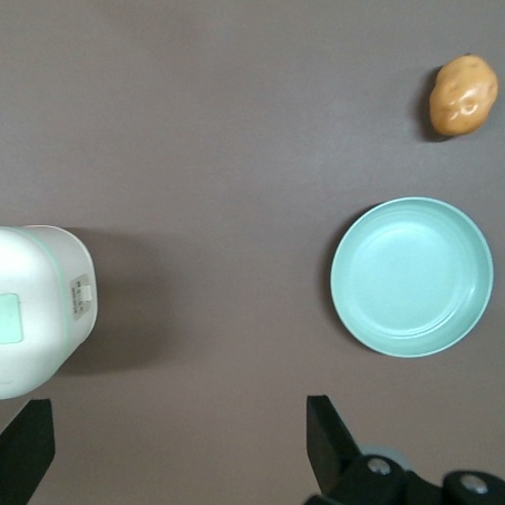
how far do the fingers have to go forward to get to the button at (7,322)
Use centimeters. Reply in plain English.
Looking down the gripper's axis, the fingertips are behind the button at (7,322) by 21.7 cm.

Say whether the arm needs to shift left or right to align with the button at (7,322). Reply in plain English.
Aligning the TCP with the button at (7,322) requires a shift to the left.

